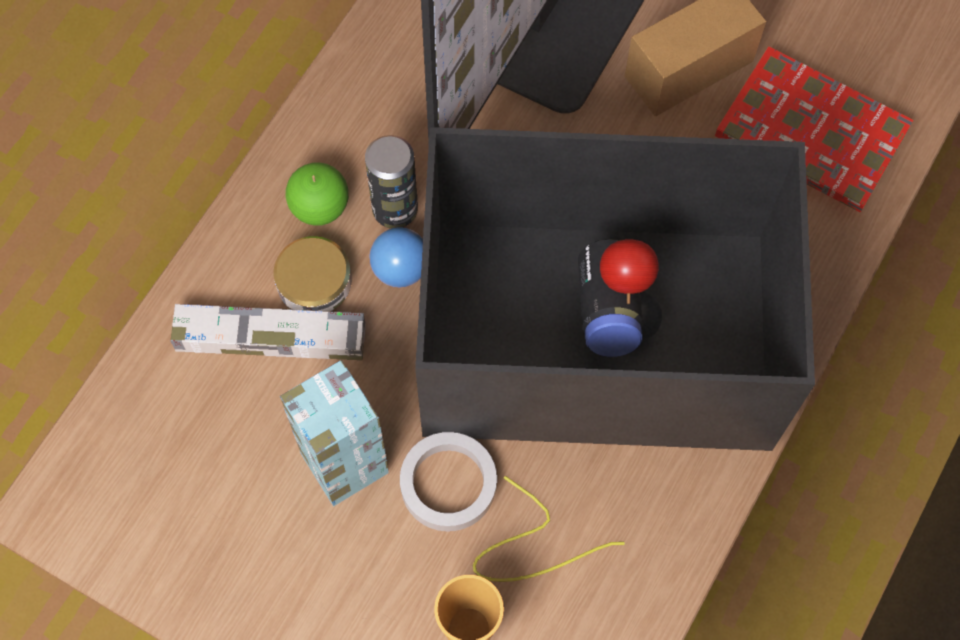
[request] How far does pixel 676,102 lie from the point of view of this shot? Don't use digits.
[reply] one hundred eighty centimetres
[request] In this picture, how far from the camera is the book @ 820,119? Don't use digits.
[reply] one hundred seventy-eight centimetres
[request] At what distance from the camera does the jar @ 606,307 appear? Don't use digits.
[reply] one hundred fifty-eight centimetres
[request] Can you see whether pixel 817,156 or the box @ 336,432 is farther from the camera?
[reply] pixel 817,156
